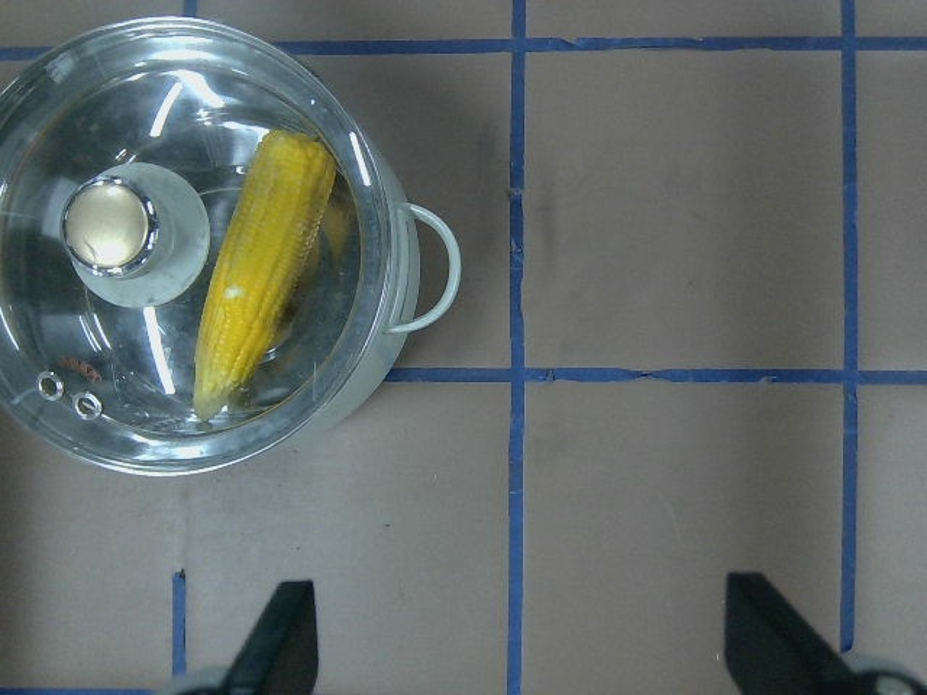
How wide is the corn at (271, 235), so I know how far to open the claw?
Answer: 4.6 cm.
